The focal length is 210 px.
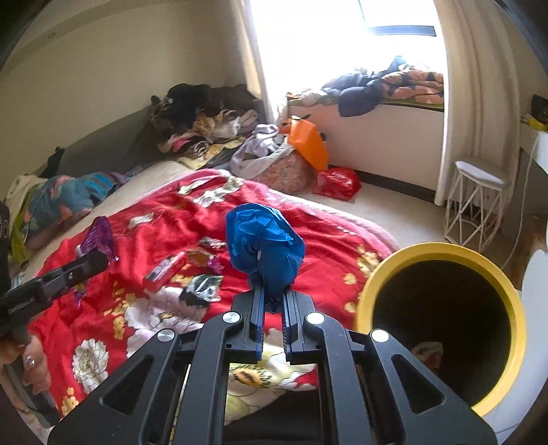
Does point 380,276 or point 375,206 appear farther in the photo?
point 375,206

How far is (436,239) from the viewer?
90.9 cm

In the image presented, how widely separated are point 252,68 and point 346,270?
6.539 ft

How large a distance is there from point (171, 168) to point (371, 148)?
1.43m

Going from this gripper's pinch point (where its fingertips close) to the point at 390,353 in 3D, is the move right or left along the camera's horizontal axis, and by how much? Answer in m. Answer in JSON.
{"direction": "right", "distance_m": 0.040}

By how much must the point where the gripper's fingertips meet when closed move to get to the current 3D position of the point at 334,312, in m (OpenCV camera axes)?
(0.076, 0.074, 0.111)

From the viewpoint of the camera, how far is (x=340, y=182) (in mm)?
1432

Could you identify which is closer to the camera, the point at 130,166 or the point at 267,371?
the point at 267,371

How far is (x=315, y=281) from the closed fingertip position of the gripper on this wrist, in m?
0.17

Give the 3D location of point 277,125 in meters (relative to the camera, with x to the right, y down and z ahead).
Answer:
(0.044, -0.912, 1.770)

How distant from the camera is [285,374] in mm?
178

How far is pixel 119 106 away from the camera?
5.136 ft

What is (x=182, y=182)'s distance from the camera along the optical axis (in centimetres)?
75.4

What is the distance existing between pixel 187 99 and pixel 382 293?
1.92 m

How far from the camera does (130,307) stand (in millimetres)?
274

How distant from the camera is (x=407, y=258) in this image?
0.25 meters

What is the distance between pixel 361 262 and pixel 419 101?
126.9 cm

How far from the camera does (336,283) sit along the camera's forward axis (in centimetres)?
27.4

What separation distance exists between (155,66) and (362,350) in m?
2.83

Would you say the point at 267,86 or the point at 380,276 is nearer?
the point at 380,276

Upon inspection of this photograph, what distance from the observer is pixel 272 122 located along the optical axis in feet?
5.75

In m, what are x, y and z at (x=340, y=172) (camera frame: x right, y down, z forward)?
(0.522, -0.404, 1.525)

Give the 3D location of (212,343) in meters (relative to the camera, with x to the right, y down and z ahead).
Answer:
(-0.021, 0.041, 0.062)

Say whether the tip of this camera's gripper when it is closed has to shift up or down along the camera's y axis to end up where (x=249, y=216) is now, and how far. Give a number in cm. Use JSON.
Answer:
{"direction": "up", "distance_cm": 4.2}

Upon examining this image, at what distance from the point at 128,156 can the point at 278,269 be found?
2.24 meters

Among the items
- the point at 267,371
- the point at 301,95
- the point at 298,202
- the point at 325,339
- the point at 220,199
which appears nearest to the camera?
the point at 325,339

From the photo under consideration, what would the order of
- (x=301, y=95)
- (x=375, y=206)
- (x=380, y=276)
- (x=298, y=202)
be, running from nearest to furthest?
(x=380, y=276) → (x=298, y=202) → (x=375, y=206) → (x=301, y=95)
